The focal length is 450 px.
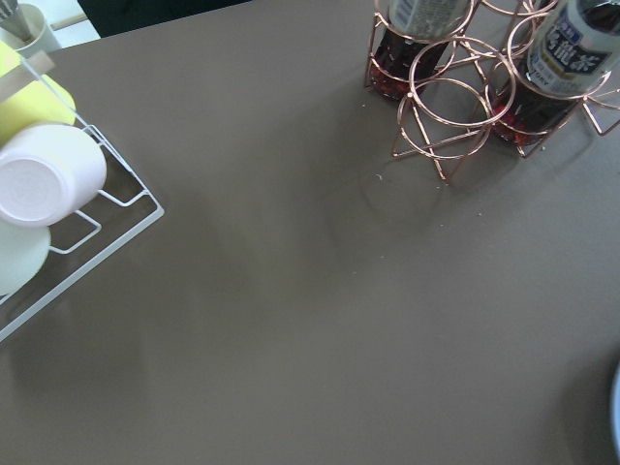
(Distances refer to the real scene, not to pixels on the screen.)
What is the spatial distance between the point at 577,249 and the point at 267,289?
1.006ft

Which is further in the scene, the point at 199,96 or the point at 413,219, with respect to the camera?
the point at 199,96

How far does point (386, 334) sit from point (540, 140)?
25.0 centimetres

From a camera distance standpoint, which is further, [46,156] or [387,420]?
[387,420]

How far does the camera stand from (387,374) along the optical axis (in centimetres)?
41.2

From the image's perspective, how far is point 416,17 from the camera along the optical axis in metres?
0.383

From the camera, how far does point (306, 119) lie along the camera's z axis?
48.8 cm

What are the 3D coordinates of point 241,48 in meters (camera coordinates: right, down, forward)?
(-0.079, -0.213, 0.515)

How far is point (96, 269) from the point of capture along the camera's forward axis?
1.466ft

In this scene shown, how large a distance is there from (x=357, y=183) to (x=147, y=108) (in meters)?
0.246

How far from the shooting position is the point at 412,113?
1.602 feet

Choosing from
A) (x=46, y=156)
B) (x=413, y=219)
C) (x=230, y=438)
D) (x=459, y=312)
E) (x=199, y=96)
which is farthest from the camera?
(x=199, y=96)

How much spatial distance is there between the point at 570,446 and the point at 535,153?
28.2 cm

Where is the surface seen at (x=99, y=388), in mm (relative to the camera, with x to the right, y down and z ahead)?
(-195, 142, 415)

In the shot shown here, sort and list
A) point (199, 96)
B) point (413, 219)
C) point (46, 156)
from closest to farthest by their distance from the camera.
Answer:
point (46, 156) < point (413, 219) < point (199, 96)

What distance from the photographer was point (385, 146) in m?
0.478

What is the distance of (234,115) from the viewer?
49.2cm

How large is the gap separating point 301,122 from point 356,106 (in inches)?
2.49

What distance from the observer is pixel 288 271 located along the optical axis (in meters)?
0.442

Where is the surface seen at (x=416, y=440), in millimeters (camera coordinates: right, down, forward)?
(93, 181, 396)

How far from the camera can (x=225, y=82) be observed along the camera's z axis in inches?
19.82

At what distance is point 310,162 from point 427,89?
0.508 ft
